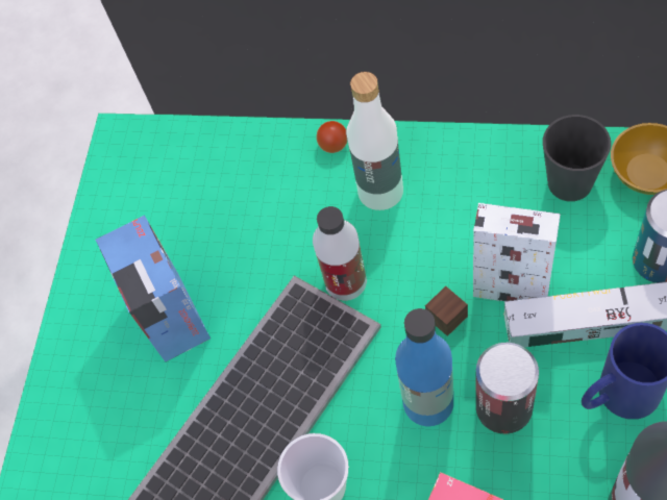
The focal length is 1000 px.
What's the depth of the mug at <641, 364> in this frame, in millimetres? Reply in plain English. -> Close to 1155 millimetres.
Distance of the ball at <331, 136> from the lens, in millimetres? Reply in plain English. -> Maybe 1319 millimetres.
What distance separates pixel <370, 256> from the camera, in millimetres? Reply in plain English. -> Close to 1272 millimetres.
